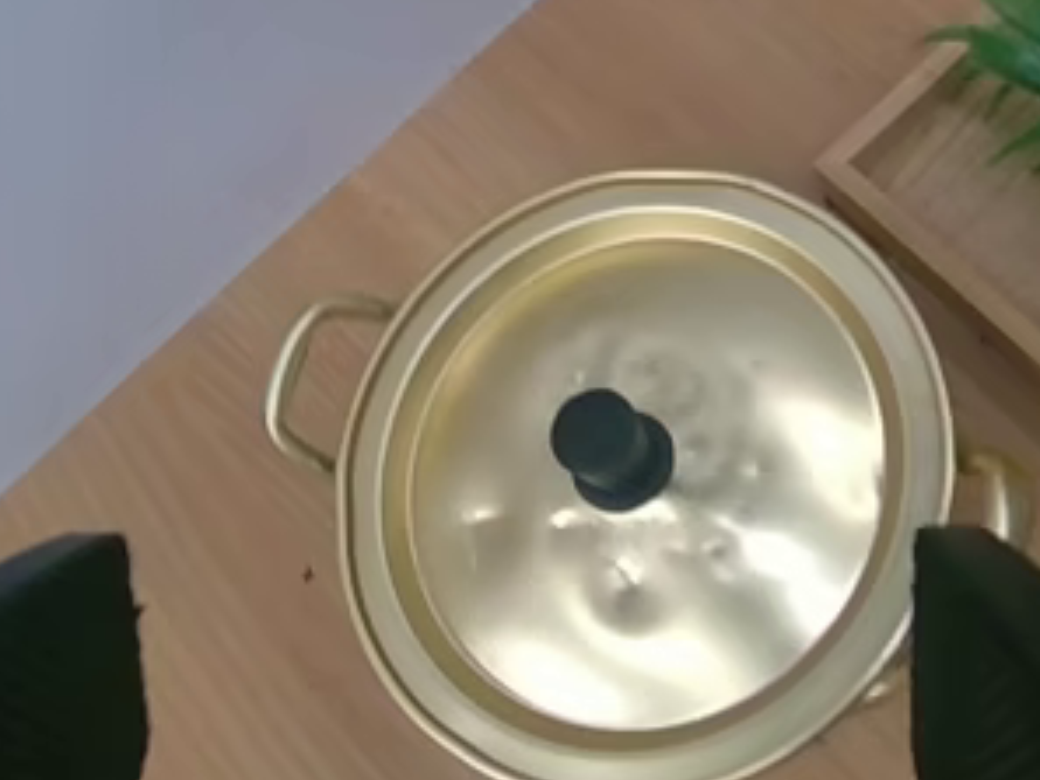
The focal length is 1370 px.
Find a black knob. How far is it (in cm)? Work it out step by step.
Pixel: (607, 445)
Opposite edges: (579, 396), (649, 501)
Size in the image = sqrt((649 - 579)^2 + (501 - 396)^2) = 126 px
Physical size ≈ 3.3 cm
Depth = focal length * physical size / size in the image = 1370 * 3.3 / 126 = 35.9 cm
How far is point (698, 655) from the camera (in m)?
0.339
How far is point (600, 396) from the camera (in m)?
0.343
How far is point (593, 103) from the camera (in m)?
0.505
